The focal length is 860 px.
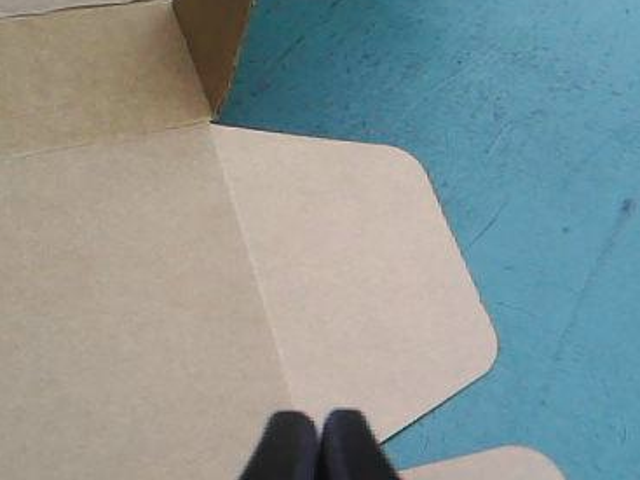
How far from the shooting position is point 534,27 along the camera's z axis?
50.0 cm

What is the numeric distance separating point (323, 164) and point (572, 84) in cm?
15.8

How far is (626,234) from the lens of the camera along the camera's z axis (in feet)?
1.40

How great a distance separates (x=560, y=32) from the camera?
19.70 inches

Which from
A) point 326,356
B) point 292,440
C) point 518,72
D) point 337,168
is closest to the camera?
point 292,440

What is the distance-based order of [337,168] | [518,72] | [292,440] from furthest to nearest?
[518,72] → [337,168] → [292,440]

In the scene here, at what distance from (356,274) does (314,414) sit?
7.1 centimetres

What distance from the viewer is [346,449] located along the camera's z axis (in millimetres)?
104

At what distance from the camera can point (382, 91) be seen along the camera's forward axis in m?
0.46

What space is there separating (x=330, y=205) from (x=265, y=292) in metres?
0.06

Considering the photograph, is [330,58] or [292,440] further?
[330,58]

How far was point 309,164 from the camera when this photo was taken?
41.6 cm

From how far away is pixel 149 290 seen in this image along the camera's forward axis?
1.173 feet

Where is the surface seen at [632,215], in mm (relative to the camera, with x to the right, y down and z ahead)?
(155, -12, 435)

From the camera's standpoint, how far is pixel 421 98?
0.46m

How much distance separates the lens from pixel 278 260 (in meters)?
0.38

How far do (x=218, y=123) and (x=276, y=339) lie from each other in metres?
0.13

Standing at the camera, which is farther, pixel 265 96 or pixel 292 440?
pixel 265 96

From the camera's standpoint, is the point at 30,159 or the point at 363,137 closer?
the point at 30,159

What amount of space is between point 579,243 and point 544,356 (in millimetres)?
67

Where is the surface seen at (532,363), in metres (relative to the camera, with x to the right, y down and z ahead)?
(0.094, 0.055, 0.382)

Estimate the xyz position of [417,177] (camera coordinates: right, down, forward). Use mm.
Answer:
(48, -31, 427)
